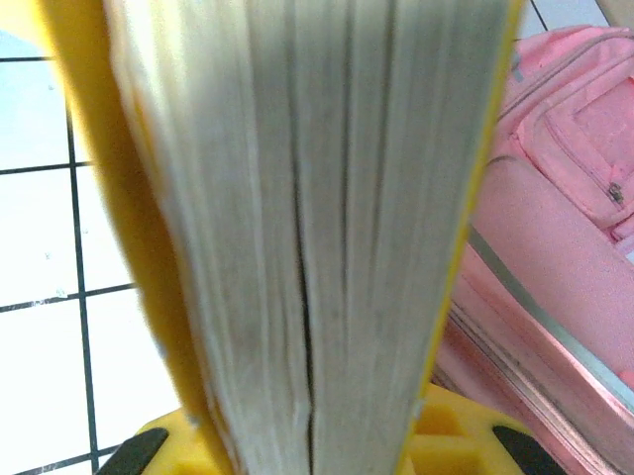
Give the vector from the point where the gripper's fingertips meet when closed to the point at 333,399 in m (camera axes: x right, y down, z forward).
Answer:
(0.000, -0.013, -0.040)

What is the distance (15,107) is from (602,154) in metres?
0.470

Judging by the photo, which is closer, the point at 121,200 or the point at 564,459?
the point at 121,200

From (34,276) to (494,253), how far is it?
0.307m

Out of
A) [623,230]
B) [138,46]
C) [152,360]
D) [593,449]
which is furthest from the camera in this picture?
[623,230]

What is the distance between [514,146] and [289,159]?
31.5 centimetres

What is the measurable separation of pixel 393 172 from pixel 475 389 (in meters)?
0.236

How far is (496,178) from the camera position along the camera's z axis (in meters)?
0.296

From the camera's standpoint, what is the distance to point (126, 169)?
0.046 m

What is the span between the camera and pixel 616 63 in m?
0.343

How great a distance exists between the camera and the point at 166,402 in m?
0.250

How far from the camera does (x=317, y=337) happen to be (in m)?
0.050

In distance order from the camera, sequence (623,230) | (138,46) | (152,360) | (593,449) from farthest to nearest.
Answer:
(623,230) → (152,360) → (593,449) → (138,46)

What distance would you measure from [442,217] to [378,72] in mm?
19

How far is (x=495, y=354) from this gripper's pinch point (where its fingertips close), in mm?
178

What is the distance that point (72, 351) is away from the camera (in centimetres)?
24.8

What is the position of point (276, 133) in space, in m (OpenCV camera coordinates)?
(-0.004, -0.012, 0.043)

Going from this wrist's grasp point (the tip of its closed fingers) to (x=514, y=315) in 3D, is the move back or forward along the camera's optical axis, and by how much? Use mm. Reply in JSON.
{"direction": "forward", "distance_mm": 147}

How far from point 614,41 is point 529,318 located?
0.946ft

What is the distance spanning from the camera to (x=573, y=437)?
21.2cm

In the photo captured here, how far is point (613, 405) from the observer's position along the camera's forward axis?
22.2 cm

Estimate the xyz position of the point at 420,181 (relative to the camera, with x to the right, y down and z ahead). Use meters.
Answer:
(0.012, -0.007, 0.046)

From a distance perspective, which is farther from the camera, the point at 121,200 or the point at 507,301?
the point at 507,301

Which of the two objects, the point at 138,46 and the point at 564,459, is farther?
the point at 564,459

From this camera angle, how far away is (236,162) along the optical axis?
0.144ft

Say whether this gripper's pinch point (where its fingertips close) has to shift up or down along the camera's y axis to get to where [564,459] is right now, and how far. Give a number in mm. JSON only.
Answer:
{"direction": "down", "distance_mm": 90}

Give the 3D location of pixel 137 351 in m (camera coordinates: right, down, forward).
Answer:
(-0.118, 0.073, 0.256)
